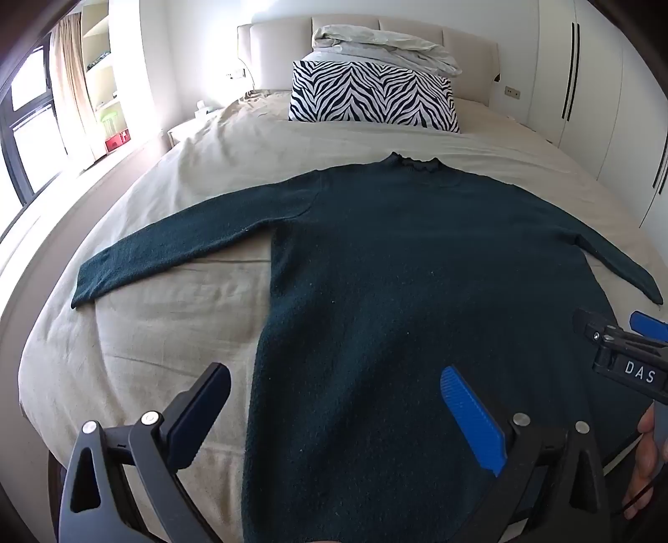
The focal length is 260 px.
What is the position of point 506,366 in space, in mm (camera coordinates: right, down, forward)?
(169, 77, 202)

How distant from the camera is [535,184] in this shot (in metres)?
0.475

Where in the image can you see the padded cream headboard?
(272, 54)

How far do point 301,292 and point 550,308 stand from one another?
0.313m

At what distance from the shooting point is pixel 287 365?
0.212 metres

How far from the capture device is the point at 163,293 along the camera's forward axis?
26.8 centimetres

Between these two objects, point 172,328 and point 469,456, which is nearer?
point 469,456

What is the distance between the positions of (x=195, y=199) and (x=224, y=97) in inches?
76.30

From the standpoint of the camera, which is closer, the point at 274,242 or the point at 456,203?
the point at 274,242

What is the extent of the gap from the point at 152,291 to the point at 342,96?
34.39 inches

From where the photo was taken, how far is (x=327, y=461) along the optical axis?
6.35 inches

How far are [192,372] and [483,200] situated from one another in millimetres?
510

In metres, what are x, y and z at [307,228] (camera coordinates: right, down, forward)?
(-0.035, -0.079, 0.331)

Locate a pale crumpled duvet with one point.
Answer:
(384, 46)

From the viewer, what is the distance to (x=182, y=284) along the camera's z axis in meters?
0.278

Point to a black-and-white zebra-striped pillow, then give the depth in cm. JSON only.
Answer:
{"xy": [372, 98], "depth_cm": 73.2}

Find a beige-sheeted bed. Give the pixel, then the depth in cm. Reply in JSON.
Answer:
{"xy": [159, 318], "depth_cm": 24.6}

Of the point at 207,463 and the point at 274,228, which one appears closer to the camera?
the point at 207,463

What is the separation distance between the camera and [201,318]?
24.6 centimetres

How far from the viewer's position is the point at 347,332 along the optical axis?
0.235m

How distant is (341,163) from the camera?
48.1cm

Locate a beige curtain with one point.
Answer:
(69,84)
